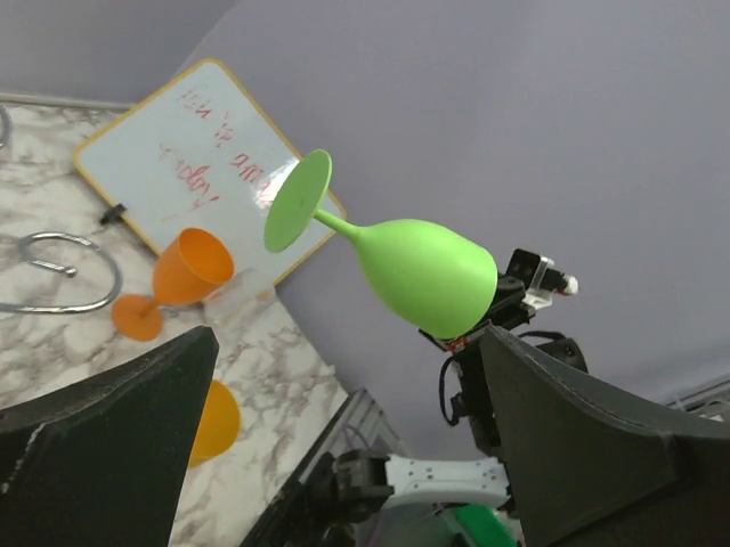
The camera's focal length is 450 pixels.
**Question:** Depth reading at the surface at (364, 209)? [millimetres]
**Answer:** 856

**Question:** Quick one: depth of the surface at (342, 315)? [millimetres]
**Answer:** 939

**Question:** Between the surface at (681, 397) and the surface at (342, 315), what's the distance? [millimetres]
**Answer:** 628

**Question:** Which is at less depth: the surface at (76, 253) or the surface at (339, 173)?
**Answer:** surface at (76, 253)

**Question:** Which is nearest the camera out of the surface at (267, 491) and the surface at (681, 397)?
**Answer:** surface at (267, 491)

